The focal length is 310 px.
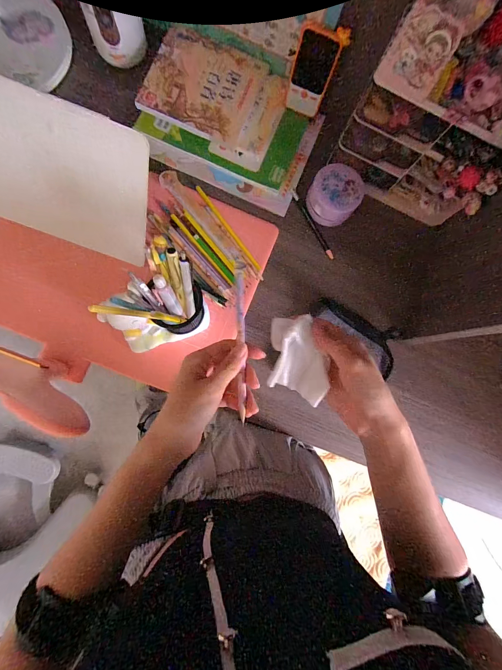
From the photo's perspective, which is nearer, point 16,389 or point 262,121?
point 16,389

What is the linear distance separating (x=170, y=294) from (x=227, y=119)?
0.320 m

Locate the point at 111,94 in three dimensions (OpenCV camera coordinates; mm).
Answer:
(-240, -415, 528)

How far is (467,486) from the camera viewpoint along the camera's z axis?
522mm

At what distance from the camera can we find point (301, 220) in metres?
0.533

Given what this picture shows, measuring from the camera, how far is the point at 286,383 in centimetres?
31.2

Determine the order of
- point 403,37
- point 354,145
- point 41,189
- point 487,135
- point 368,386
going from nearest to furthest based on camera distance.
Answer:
1. point 368,386
2. point 403,37
3. point 487,135
4. point 41,189
5. point 354,145

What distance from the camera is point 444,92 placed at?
0.369 m

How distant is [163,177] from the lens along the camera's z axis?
0.508 meters

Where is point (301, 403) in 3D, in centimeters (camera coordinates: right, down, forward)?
(8.3, 11.3, 50.3)

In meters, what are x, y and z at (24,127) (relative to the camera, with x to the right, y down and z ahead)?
(-0.276, -0.254, 0.375)

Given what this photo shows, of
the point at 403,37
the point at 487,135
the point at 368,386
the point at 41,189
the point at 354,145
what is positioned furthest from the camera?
the point at 354,145

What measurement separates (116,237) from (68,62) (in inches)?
13.49

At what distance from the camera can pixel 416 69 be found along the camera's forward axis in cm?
35.0

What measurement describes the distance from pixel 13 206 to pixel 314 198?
459 millimetres

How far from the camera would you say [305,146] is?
0.539 m

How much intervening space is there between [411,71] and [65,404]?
56.6 centimetres

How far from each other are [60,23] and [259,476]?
2.543 feet

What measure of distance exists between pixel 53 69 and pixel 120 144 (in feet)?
1.030

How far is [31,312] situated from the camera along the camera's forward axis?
459 millimetres

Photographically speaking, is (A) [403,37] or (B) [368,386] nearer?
(B) [368,386]

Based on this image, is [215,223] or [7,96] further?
[215,223]

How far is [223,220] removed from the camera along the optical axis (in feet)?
1.683
